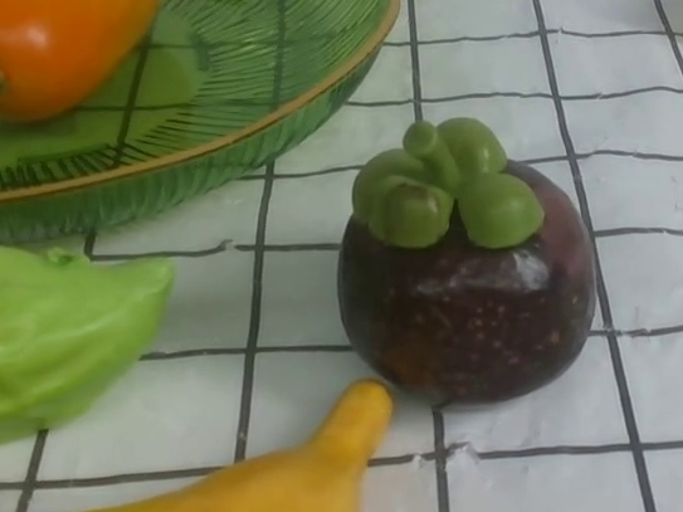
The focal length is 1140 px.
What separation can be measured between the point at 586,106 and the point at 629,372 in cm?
12.4

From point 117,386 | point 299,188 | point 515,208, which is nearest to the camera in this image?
point 515,208

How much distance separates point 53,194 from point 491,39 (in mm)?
181

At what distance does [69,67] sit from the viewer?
0.370m

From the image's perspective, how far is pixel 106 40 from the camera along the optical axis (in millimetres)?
382

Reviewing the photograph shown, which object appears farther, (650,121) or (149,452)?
(650,121)

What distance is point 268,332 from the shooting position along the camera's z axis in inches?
12.39

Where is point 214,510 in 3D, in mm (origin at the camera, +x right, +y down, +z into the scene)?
(-26, 52, 235)

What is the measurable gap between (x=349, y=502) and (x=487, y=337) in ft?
0.162

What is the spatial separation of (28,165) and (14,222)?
0.062 meters

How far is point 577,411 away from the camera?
0.925 feet

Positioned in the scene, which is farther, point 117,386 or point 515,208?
point 117,386

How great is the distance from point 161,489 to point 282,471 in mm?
44

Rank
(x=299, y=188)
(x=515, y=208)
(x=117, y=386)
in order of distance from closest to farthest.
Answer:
1. (x=515, y=208)
2. (x=117, y=386)
3. (x=299, y=188)

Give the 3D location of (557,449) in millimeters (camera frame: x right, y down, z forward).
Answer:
(53, 47, 273)

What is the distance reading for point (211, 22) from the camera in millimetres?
442

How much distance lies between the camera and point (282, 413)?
11.46 inches

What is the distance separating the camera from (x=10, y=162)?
38.0cm

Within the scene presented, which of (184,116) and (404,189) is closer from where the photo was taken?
(404,189)

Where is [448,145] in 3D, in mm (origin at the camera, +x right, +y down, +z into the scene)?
(25, -26, 264)

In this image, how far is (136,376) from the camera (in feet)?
1.006

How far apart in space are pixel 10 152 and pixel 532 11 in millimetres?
194

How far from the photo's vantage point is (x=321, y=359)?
305 millimetres
